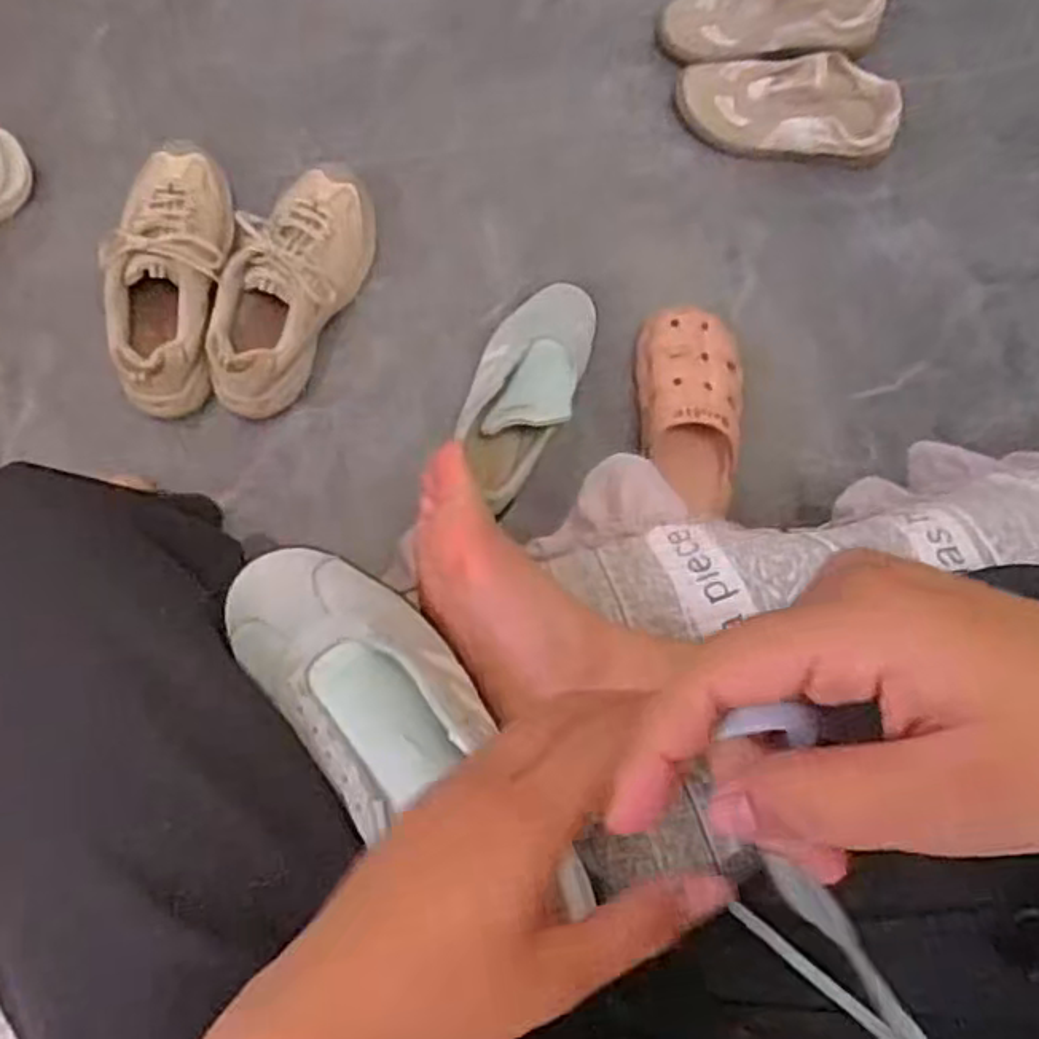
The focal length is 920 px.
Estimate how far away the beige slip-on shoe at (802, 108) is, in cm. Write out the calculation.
Opposite edges: (674, 98), (903, 110)
Actual span across the view ≈ 24.2 cm
Span in pixels = √((903 − 674)² + (110 − 98)²) = 229 px
Depth = focal length × actual span ÷ span in pixels = 920 × 24.2 ÷ 229 = 97.2 cm
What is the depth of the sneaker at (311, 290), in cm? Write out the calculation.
Opposite edges: (345, 173), (217, 401)
Actual span across the view ≈ 25.6 cm
Span in pixels = √((345 − 217)² + (401 − 173)²) = 261 px
Depth = focal length × actual span ÷ span in pixels = 920 × 25.6 ÷ 261 = 90.2 cm
